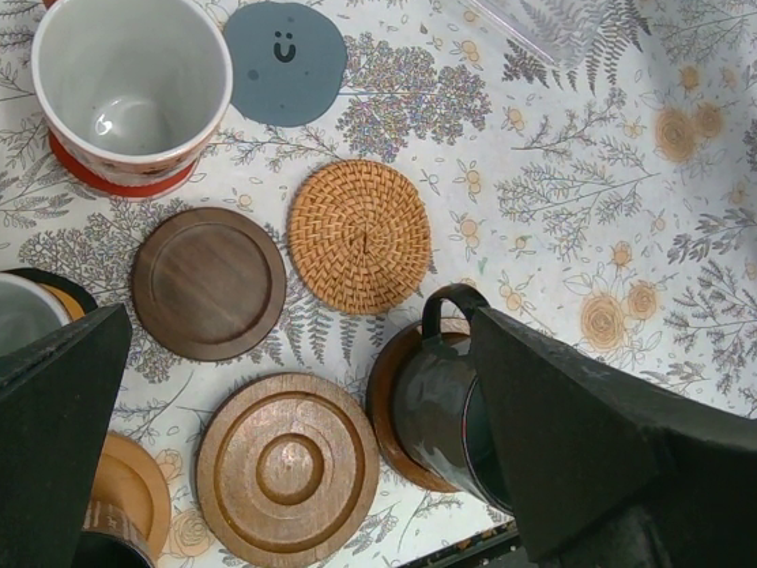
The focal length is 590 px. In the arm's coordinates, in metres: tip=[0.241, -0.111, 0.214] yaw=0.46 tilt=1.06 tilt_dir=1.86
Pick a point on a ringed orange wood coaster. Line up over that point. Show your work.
Ringed orange wood coaster: pixel (289, 458)
Going straight down, the gripper lands at: (199, 332)
Gap right in the picture ≈ 0.055 m
Gap up in the picture ≈ -0.073 m
Picture right, in the arm's axes = (cos(yaw), sin(yaw)) = (cos(0.46), sin(0.46)) = (0.896, 0.444)
Picture up, in the arm's axes = (-sin(yaw), cos(yaw)) = (-0.444, 0.896)
Move = gap right × picture right + gap up × picture up = 0.055 × (0.896, 0.444) + (-0.073) × (-0.444, 0.896) = (0.082, -0.041) m
Target = tip + move = (0.241, -0.111) + (0.082, -0.041) = (0.323, -0.152) m
Distance to move = √(0.082² + (-0.041)²) = 0.092 m
Already lined up (within 0.02 m)? 0.092 ≥ 0.02, so no
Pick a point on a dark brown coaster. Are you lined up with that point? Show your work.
Dark brown coaster: pixel (208, 281)
Going straight down, the gripper lands at: (199, 332)
Gap right in the picture ≈ 0.004 m
Gap up in the picture ≈ 0.029 m
Picture right, in the arm's axes = (cos(yaw), sin(yaw)) = (cos(0.46), sin(0.46)) = (0.896, 0.444)
Picture up, in the arm's axes = (-sin(yaw), cos(yaw)) = (-0.444, 0.896)
Move = gap right × picture right + gap up × picture up = 0.004 × (0.896, 0.444) + 0.029 × (-0.444, 0.896) = (-0.009, 0.028) m
Target = tip + move = (0.241, -0.111) + (-0.009, 0.028) = (0.232, -0.083) m
Distance to move = √((-0.009)² + 0.028²) = 0.029 m
Lined up (within 0.02 m)? 0.029 ≥ 0.02, so no
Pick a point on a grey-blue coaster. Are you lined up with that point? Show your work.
Grey-blue coaster: pixel (285, 42)
Going straight down, the gripper lands at: (199, 332)
Gap right in the picture ≈ 0.049 m
Gap up in the picture ≈ 0.186 m
Picture right, in the arm's axes = (cos(yaw), sin(yaw)) = (cos(0.46), sin(0.46)) = (0.896, 0.444)
Picture up, in the arm's axes = (-sin(yaw), cos(yaw)) = (-0.444, 0.896)
Move = gap right × picture right + gap up × picture up = 0.049 × (0.896, 0.444) + 0.186 × (-0.444, 0.896) = (-0.039, 0.188) m
Target = tip + move = (0.241, -0.111) + (-0.039, 0.188) = (0.202, 0.077) m
Distance to move = √((-0.039)² + 0.188²) = 0.192 m
Lined up (within 0.02 m)? 0.192 ≥ 0.02, so no
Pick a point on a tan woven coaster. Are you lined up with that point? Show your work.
Tan woven coaster: pixel (357, 224)
Going straight down, the gripper lands at: (199, 332)
Gap right in the picture ≈ 0.097 m
Gap up in the picture ≈ 0.069 m
Picture right, in the arm's axes = (cos(yaw), sin(yaw)) = (cos(0.46), sin(0.46)) = (0.896, 0.444)
Picture up, in the arm's axes = (-sin(yaw), cos(yaw)) = (-0.444, 0.896)
Move = gap right × picture right + gap up × picture up = 0.097 × (0.896, 0.444) + 0.069 × (-0.444, 0.896) = (0.056, 0.105) m
Target = tip + move = (0.241, -0.111) + (0.056, 0.105) = (0.297, -0.006) m
Distance to move = √(0.056² + 0.105²) = 0.119 m
Lined up (within 0.02 m)? 0.119 ≥ 0.02, so no
